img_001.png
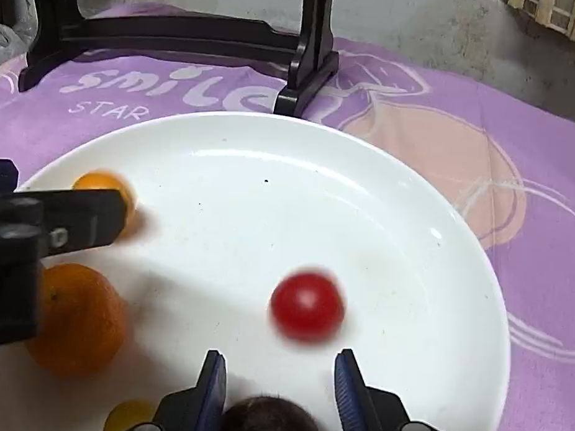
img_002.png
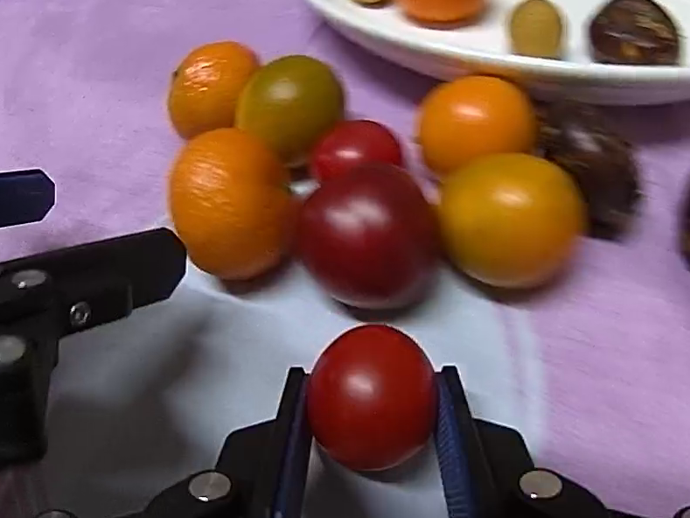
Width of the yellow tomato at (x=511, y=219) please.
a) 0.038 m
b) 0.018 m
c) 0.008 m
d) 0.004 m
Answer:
a
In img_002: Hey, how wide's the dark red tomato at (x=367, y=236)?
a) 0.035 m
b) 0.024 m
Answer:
a
